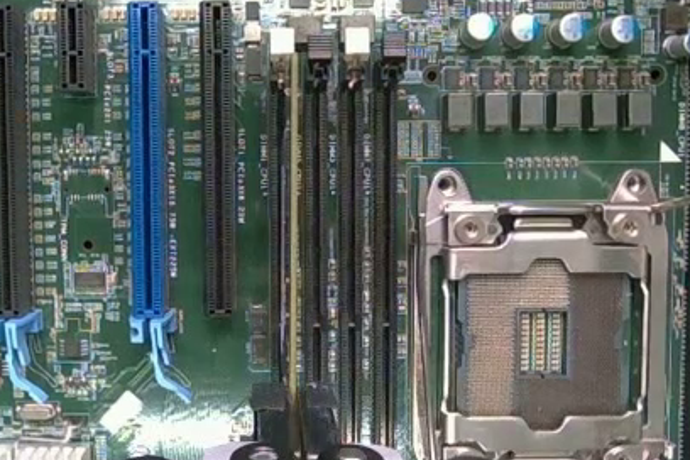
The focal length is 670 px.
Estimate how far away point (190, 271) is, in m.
0.199
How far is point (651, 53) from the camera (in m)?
0.195
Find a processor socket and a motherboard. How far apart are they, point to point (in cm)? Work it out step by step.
Processor socket: pixel (547, 345), depth ≈ 19.8 cm
Motherboard: pixel (92, 210), depth ≈ 19.9 cm
Gap in the image plane ≈ 14.2 cm
Depth gap = 19.9 − 19.8 = 0.1 cm
Distance = √(gap in the image plane² + depth gap²) = √(14.2² + 0.1²) = 14.2 cm
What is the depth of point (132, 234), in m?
0.191
